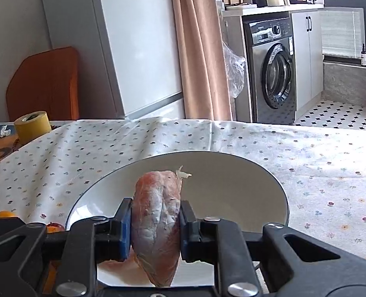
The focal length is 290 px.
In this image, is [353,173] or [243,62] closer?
[353,173]

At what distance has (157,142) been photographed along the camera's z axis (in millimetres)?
460

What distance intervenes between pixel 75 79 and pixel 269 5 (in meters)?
1.379

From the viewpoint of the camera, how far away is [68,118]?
1.059 metres

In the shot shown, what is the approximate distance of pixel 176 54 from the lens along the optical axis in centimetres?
121.9

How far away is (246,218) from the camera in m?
0.271

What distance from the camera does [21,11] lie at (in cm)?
114.4

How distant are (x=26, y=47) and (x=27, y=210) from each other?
119.5 cm

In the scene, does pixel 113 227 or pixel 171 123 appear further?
pixel 171 123

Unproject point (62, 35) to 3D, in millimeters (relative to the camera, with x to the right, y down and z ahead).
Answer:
(-546, -515, 1180)

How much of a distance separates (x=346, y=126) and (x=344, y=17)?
41.69 inches

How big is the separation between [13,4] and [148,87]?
804mm

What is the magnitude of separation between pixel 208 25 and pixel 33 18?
85.5 cm

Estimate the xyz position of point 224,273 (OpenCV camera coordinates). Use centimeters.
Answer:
(1.1, 3.0, 6.6)

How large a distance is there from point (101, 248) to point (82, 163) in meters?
0.378

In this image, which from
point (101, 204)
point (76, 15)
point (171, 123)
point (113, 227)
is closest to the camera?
point (113, 227)

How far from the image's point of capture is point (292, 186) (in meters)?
0.323

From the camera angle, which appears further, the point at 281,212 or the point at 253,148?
the point at 253,148

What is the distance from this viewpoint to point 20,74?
1203mm

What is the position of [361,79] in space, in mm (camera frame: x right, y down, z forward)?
(1590, -585, 2185)

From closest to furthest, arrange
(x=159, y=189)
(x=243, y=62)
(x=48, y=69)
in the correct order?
1. (x=159, y=189)
2. (x=48, y=69)
3. (x=243, y=62)

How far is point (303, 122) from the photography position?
2141 mm

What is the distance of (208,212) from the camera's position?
295mm
